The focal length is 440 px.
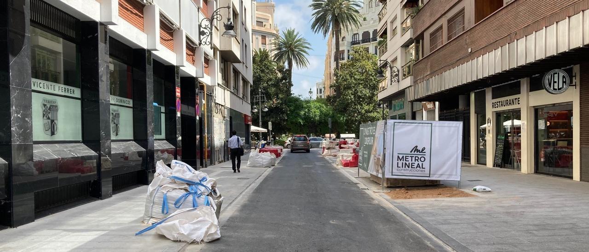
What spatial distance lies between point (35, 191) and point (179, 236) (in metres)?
3.45

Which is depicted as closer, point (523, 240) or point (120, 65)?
point (523, 240)

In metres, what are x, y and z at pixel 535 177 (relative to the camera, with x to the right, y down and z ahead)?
(8.43, 1.81, 15.44)

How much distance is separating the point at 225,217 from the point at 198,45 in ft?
47.5

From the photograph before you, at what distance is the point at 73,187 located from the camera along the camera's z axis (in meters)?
9.88

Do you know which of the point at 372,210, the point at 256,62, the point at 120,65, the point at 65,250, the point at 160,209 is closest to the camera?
the point at 65,250

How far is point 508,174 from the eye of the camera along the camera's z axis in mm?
16891

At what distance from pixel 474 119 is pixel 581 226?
637 inches

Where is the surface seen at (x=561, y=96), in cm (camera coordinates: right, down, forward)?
(907, -99, 1501)

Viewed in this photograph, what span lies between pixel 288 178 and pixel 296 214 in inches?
320

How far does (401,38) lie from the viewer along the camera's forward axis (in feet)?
109

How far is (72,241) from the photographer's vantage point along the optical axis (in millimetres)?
6301

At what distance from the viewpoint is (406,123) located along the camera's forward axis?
12.5 meters

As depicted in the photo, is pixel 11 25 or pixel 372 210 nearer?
pixel 11 25

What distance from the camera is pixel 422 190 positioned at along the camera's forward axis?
1245 centimetres

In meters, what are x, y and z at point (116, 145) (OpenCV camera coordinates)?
(-4.98, 0.55, 12.31)

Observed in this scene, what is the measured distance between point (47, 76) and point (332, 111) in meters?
57.1

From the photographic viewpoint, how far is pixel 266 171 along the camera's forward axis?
66.4 ft

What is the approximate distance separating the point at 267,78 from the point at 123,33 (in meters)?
47.9

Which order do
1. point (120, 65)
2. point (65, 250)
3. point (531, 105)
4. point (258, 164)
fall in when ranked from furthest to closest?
1. point (258, 164)
2. point (531, 105)
3. point (120, 65)
4. point (65, 250)

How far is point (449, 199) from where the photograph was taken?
10.7 metres

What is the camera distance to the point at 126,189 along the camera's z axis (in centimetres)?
1277

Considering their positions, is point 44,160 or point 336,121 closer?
point 44,160
